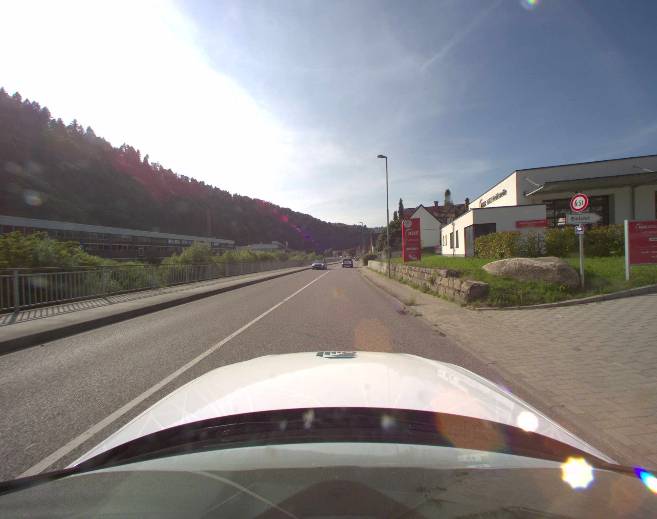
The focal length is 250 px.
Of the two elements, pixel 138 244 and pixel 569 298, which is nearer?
pixel 569 298

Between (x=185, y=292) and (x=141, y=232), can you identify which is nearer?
(x=185, y=292)

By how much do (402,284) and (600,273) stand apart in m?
7.21

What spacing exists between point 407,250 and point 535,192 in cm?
923

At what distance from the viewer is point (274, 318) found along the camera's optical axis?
21.1ft

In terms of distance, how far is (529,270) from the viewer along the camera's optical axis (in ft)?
22.0

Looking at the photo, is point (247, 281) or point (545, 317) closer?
point (545, 317)

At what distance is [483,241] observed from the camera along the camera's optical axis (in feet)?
44.3

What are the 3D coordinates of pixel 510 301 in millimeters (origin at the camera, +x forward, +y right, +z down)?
(6179, 4447, 1070)

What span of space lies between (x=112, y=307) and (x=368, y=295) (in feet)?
28.7

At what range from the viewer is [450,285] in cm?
776

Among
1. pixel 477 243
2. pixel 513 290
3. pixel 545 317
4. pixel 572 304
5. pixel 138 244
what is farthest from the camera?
pixel 138 244

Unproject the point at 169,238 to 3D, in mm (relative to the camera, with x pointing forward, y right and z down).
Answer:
(77419, -51481, -6154)

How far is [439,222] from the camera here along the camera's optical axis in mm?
43121

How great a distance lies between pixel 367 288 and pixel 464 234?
419 inches

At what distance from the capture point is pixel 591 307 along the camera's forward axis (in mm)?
5287

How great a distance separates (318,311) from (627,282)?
7.62 m

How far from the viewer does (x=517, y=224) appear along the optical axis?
15.5m

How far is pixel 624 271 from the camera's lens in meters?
6.42

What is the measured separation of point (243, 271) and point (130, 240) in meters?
62.1

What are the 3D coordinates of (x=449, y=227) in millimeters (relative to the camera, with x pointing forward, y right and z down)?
(24918, 11765, -3034)

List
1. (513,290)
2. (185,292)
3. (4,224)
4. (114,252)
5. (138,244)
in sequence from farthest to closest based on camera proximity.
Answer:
1. (138,244)
2. (114,252)
3. (4,224)
4. (185,292)
5. (513,290)

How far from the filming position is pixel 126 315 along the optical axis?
270 inches
